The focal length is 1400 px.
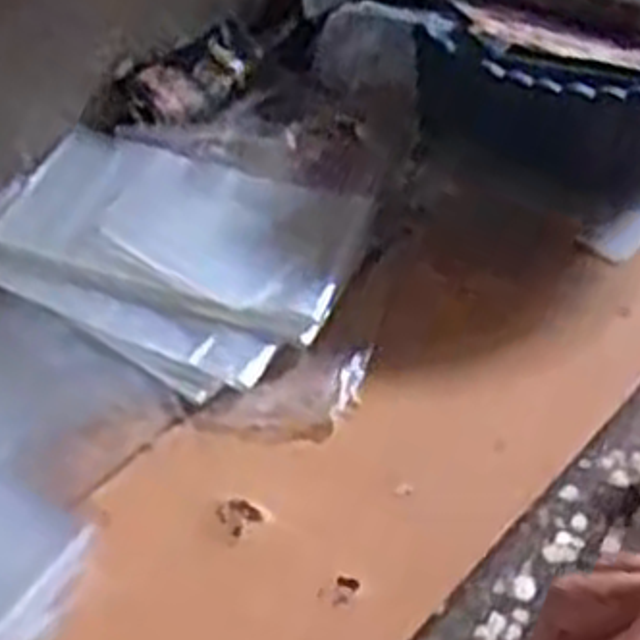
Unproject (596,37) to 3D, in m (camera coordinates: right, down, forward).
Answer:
(0.166, -0.171, 0.830)

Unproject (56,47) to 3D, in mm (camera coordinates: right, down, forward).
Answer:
(-143, -149, 784)

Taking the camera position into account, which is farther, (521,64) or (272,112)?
(272,112)

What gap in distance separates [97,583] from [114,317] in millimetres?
157

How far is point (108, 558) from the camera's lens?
648 millimetres

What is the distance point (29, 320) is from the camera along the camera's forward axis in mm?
739

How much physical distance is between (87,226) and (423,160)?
0.20 metres

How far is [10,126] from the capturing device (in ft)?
2.60

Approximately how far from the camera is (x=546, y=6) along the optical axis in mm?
866

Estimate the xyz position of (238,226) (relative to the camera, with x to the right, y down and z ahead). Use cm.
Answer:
(-4.5, -5.2, 78.5)

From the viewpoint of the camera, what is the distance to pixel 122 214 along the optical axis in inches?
30.75

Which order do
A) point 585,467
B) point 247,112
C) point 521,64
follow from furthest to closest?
point 247,112 > point 521,64 > point 585,467

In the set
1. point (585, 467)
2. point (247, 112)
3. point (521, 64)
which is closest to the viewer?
point (585, 467)

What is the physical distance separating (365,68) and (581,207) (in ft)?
0.52

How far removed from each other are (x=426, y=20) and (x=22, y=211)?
0.24 m

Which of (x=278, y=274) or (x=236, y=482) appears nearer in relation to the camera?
(x=236, y=482)

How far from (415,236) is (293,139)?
0.386 feet

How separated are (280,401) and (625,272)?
20.6 centimetres

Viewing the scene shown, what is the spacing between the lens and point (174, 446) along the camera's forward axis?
691mm

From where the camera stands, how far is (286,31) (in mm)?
880

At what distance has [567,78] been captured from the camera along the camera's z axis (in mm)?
732

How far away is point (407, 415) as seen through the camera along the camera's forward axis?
0.70m

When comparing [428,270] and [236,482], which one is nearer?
[236,482]
